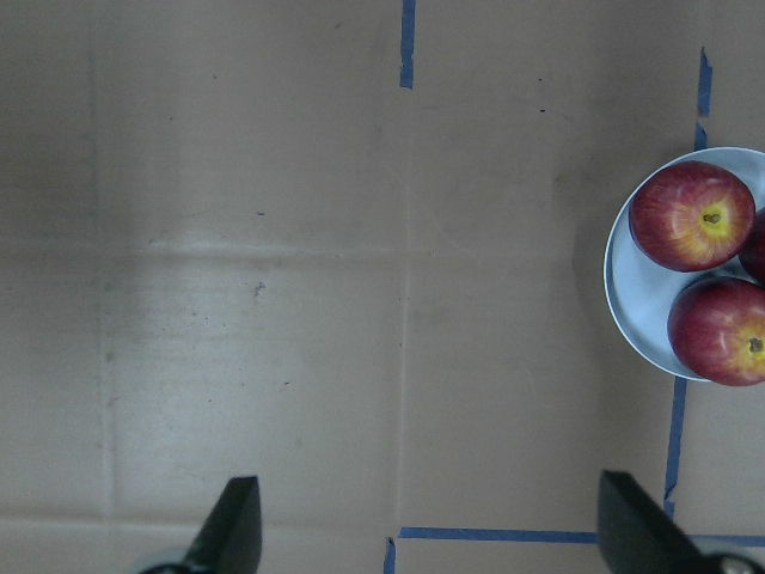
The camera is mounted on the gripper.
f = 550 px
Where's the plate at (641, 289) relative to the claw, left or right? That's right.
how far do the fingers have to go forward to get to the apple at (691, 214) About 22.6 cm.
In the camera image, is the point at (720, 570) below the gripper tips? Yes.
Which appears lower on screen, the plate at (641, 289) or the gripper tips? The gripper tips are lower in the picture.
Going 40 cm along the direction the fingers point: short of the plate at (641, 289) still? no
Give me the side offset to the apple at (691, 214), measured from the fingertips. That's 19.7 cm to the right.
